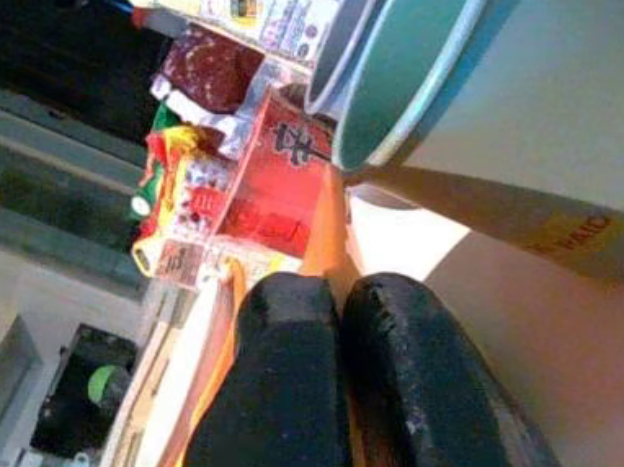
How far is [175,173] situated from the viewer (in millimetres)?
594

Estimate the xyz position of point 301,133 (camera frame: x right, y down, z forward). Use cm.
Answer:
(-0.8, -7.0, 46.3)

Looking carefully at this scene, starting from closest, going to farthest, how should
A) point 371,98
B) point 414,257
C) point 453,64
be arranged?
point 453,64, point 371,98, point 414,257

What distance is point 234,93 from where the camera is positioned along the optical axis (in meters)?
0.524

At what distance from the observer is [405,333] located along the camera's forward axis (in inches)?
2.91

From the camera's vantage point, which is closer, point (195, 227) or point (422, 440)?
point (422, 440)

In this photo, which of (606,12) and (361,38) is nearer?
(606,12)

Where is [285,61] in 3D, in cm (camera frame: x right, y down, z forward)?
(-1.8, -11.2, 43.0)

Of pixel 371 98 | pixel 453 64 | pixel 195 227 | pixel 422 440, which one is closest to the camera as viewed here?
pixel 422 440

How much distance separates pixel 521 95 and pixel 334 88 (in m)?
0.122

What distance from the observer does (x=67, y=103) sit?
701 millimetres

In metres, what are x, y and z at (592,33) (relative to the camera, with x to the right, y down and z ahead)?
(0.055, -0.039, 0.131)

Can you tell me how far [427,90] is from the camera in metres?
0.128

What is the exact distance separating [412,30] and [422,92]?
68 millimetres

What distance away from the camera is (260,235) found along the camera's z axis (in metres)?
0.479

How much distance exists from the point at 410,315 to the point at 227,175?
514 mm

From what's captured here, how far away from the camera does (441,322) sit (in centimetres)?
7.8

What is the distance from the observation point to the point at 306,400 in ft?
0.203

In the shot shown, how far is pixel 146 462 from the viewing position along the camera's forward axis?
1.598 feet

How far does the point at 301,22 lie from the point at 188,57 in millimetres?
149

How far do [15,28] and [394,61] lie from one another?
59.0cm

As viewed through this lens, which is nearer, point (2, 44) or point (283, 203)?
point (283, 203)
